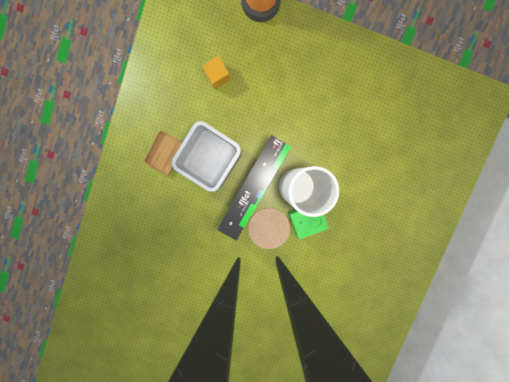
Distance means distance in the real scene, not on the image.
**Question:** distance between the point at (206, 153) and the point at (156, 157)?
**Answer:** 122mm

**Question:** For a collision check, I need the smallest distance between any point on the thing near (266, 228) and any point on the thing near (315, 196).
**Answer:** 30mm

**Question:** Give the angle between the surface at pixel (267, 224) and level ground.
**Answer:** 0°

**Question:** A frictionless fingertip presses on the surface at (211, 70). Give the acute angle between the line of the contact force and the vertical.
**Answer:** 0°

